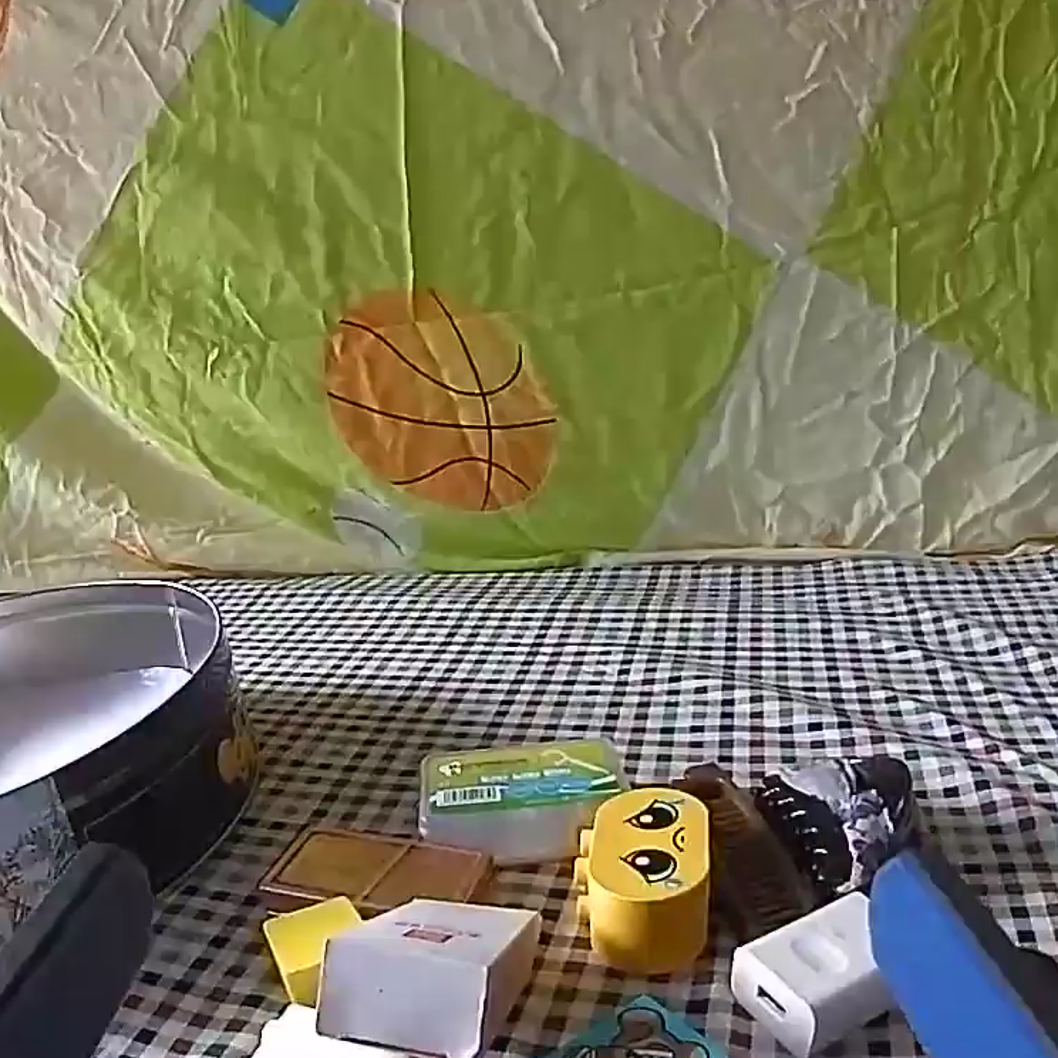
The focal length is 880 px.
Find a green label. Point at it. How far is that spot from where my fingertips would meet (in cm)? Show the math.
Where the fingertips would meet: pixel (515, 842), depth ≈ 12.9 cm
Green label: pixel (509, 774), depth ≈ 32.7 cm
Ahead = object depth - fingertip depth = 32.7 - 12.9 = 19.8 cm
Right of the fingertips ≈ -0.1 cm
Down from the fingertips ≈ 2.9 cm
Total distance = sqrt(ahead^2 + right^2 + down^2) = sqrt(19.8^2 + (-0.1)^2 + 2.9^2) = 20.0 cm
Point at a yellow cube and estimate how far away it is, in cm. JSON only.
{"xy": [296, 934], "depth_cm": 24.7}
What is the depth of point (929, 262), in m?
0.491
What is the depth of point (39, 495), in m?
0.655
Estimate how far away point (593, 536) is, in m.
0.603
